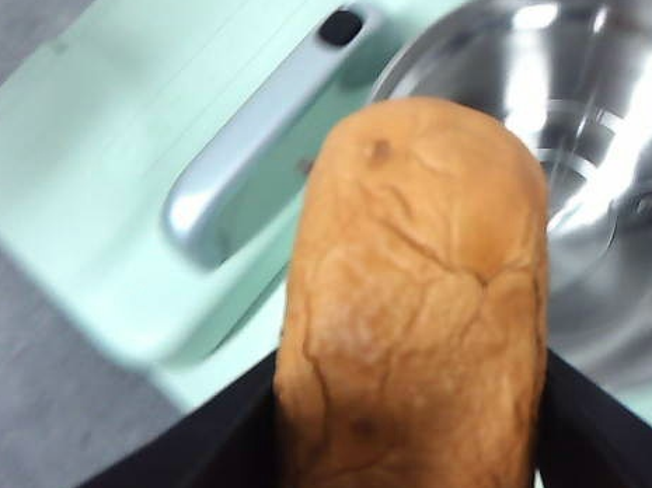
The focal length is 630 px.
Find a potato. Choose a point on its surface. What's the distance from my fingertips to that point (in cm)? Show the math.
Where the fingertips would meet: at (410, 365), depth ≈ 12.3 cm
Potato: at (415, 328), depth ≈ 9.7 cm
Ahead = object depth − fingertip depth = 9.7 − 12.3 = -2.6 cm
Right of the fingertips ≈ 0.1 cm
Down from the fingertips ≈ -1.2 cm
Distance = √(ahead² + right² + down²) = √((-2.6)² + 0.1² + (-1.2)²) = 2.9 cm
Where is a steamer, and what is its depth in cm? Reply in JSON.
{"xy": [633, 174], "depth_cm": 26.0}
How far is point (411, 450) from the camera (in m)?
0.095
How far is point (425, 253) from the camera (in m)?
0.100
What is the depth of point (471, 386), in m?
0.097
